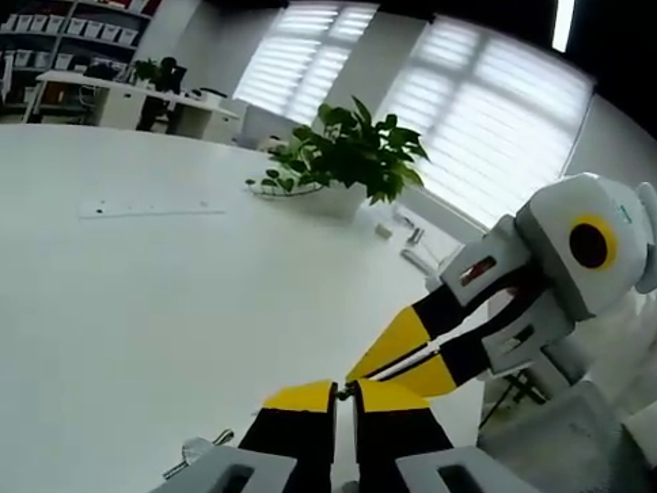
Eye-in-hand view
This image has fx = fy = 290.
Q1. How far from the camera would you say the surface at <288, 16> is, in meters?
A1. Close to 3.163m.

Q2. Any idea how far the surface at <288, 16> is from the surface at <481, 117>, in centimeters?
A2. Roughly 312.6cm.

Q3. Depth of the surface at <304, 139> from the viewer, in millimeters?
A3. About 801mm.

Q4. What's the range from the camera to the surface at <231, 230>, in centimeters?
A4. I'd estimate 48.9cm.

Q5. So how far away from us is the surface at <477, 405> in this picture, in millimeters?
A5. It's 342mm away.

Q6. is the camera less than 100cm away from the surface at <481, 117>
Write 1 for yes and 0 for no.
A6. 0

